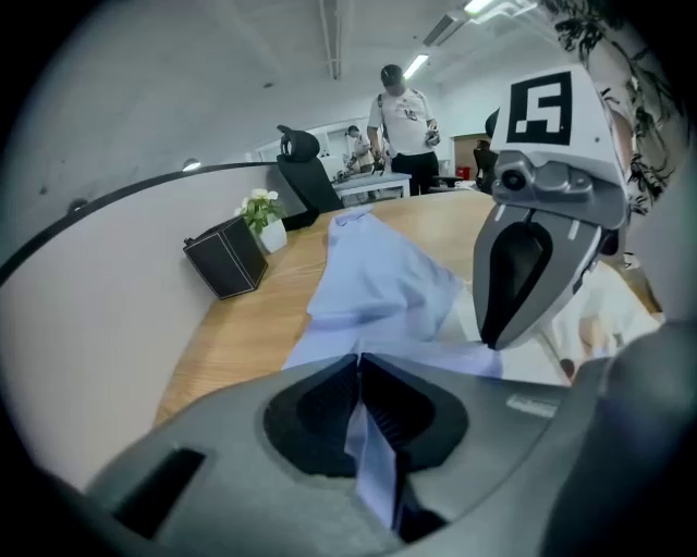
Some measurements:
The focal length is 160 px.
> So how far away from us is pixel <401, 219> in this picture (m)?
0.384 meters
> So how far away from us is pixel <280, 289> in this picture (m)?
0.249 meters
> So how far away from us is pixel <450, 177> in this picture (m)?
1.014 meters
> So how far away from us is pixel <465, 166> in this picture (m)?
3.167 meters
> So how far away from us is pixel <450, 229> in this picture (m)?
0.300 meters
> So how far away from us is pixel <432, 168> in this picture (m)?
1.231 meters
